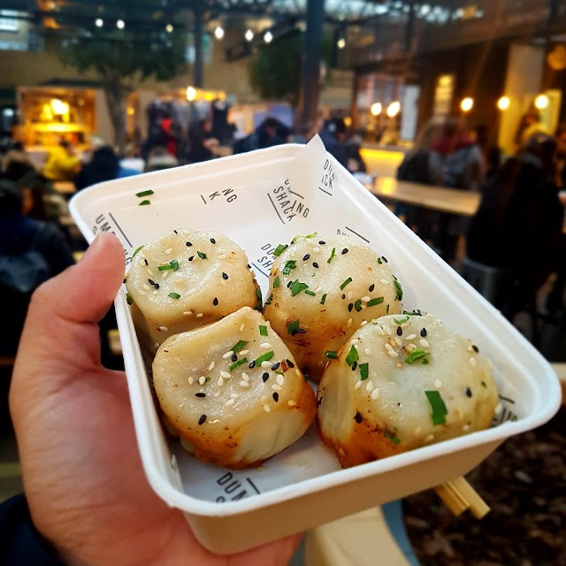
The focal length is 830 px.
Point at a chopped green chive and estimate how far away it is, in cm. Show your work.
Location: (437, 407)
Opposite edges: (432, 391), (442, 424)
Apparent size = √((442 − 432)² + (424 − 391)²) = 34 px
True size ≈ 1.0 cm
Distance from the camera = focal length × true size / apparent size = 830 × 1.0 / 34 = 24.4 cm
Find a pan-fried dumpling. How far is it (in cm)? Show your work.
Location: (403, 389)
Opposite edges: (317, 416), (490, 363)
Apparent size = √((490 − 317)² + (416 − 363)²) = 181 px
True size ≈ 5.4 cm
Distance from the camera = focal length × true size / apparent size = 830 × 5.4 / 181 = 24.8 cm
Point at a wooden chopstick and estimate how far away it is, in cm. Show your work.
Location: (462, 498)
Opposite edges: (437, 485), (488, 512)
Apparent size = √((488 − 437)² + (512 − 485)²) = 58 px
True size ≈ 1.8 cm
Distance from the camera = focal length × true size / apparent size = 830 × 1.8 / 58 = 25.8 cm
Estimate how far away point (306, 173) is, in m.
0.317
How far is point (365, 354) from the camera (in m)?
0.252
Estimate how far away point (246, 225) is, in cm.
31.8
